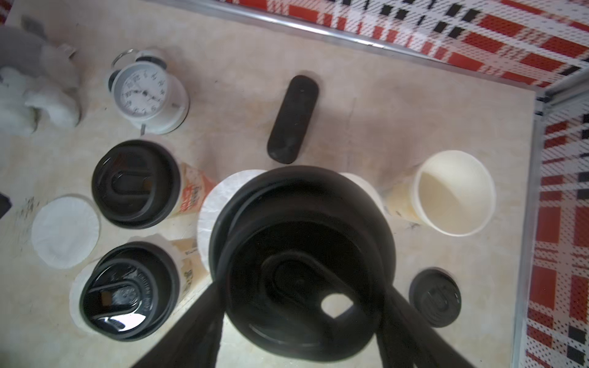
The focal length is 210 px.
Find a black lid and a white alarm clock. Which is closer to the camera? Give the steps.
Black lid: at (136, 178), depth ~ 21.5 cm
White alarm clock: at (150, 96), depth ~ 37.2 cm
Compare the depths: 21.5 < 37.2
Closer: black lid
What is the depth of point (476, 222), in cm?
22.5
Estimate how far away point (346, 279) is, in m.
0.086
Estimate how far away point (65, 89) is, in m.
0.394
